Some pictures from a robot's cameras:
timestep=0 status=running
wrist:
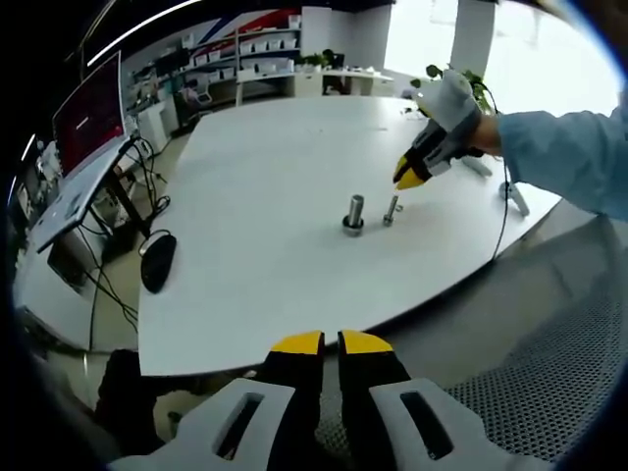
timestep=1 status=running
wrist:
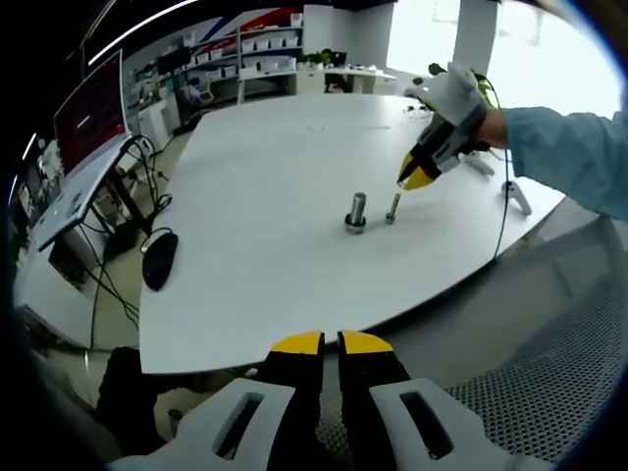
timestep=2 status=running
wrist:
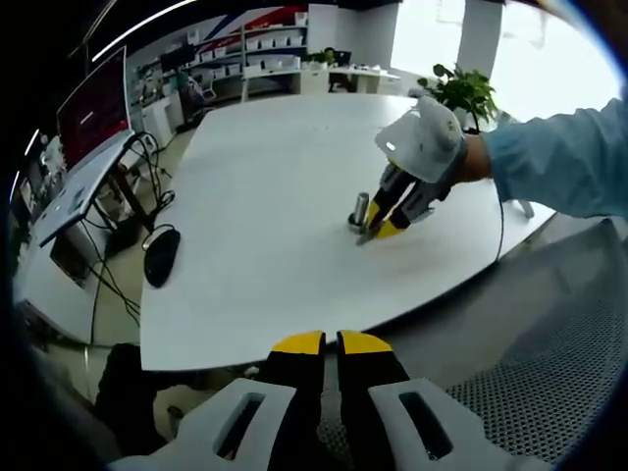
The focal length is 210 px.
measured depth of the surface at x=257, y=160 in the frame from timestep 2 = 48.4 cm
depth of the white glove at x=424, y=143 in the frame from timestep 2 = 15.2 cm
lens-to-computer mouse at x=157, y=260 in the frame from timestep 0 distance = 26.8 cm
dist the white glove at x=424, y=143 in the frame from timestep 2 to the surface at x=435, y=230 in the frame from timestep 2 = 24.5 cm
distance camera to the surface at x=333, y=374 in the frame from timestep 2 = 20.4 cm
